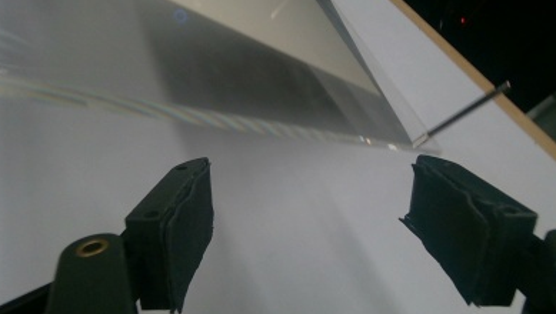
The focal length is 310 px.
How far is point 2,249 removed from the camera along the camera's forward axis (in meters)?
0.120

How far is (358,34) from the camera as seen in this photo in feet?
1.116

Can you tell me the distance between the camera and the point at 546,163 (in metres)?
0.309

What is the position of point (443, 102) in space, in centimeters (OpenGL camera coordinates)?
(17.0, 5.6, -31.4)

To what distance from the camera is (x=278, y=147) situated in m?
0.199

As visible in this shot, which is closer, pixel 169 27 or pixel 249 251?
pixel 249 251

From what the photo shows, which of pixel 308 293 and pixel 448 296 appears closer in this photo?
pixel 308 293

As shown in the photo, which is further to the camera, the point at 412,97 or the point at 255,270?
the point at 412,97

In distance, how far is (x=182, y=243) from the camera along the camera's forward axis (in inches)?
2.78

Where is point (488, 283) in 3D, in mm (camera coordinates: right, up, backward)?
(47, -28, -68)

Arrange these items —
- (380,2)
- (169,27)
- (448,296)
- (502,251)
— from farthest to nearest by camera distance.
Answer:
(380,2) → (169,27) → (448,296) → (502,251)

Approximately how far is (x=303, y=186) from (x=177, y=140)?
77 mm

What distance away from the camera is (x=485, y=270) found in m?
0.068

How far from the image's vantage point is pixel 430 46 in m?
0.393

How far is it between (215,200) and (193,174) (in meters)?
0.080

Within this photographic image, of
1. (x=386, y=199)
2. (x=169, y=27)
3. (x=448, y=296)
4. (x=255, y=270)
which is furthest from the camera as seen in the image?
(x=169, y=27)

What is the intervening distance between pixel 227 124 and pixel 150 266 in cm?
13.7

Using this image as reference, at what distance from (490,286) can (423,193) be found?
30 millimetres

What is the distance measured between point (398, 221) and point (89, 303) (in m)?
0.181

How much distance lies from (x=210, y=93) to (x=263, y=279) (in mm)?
122

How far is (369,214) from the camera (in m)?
0.190

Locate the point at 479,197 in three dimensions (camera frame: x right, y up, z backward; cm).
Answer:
(4.7, -1.0, -7.1)

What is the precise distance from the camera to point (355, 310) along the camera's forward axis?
151 mm
